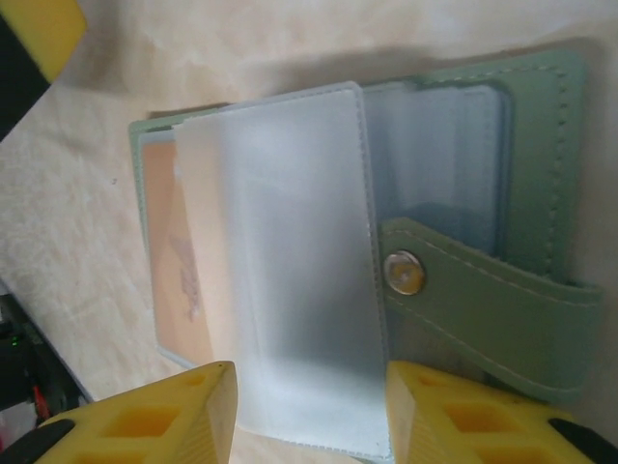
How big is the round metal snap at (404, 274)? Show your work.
True span ≈ 1.0 cm
Edge pixels: (394, 252), (414, 294)
Apparent span = √((414 − 394)² + (294 − 252)²) = 47 px
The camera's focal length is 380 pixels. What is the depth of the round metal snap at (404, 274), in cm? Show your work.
Distance from the camera = focal length × true span / apparent span = 380 × 1.0 / 47 = 8.1 cm
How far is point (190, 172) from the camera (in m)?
0.125
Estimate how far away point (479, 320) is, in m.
0.075
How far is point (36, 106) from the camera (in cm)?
25.9
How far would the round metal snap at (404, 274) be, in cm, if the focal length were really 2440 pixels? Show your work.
Distance from the camera = focal length × true span / apparent span = 2440 × 1.0 / 47 = 51.9 cm
